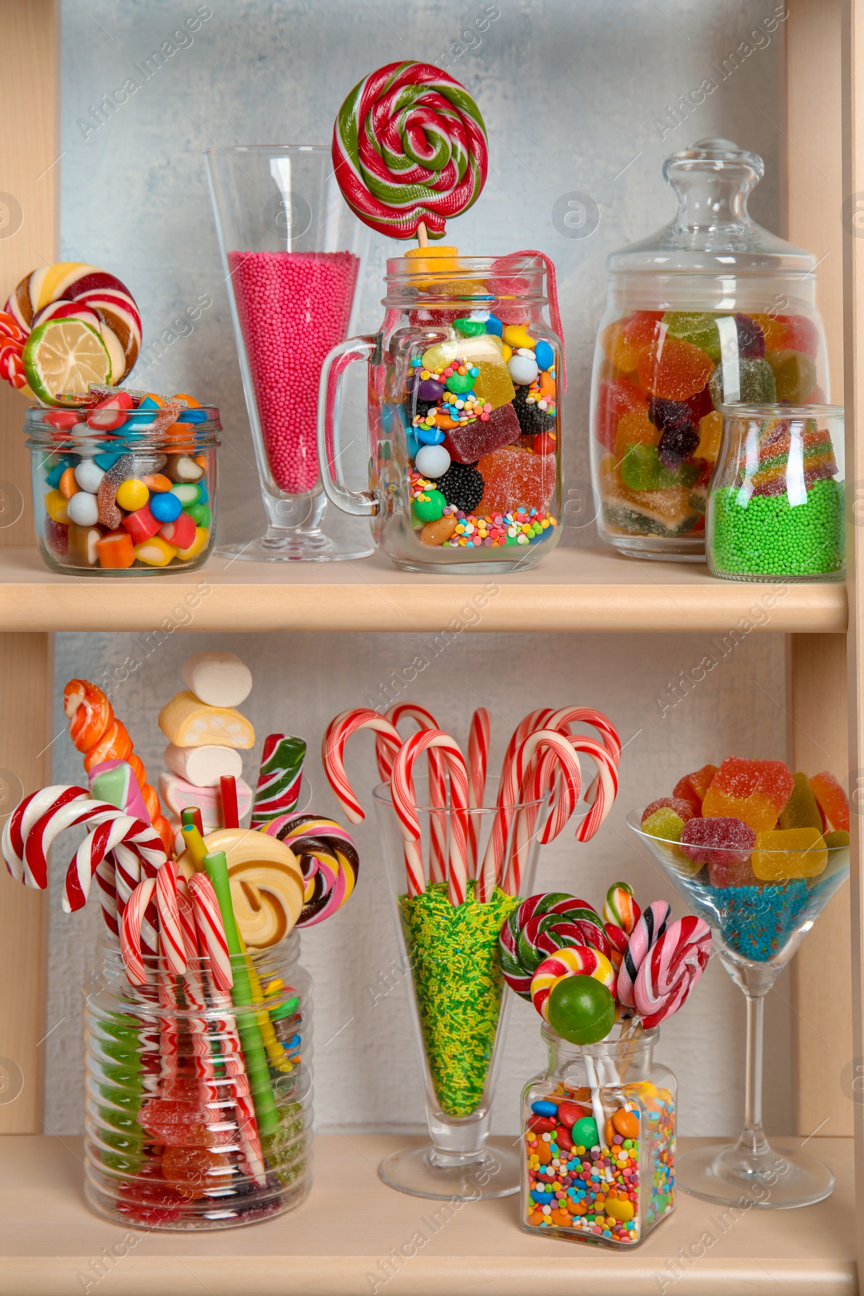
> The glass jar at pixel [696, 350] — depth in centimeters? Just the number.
84.4
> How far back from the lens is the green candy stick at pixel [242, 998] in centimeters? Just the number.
85.6
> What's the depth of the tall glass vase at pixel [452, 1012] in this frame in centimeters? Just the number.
88.3
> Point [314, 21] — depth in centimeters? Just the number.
96.6
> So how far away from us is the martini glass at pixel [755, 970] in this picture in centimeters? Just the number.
88.4
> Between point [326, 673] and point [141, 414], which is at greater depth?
point [326, 673]
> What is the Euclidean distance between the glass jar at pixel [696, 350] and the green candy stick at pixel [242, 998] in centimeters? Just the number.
34.4
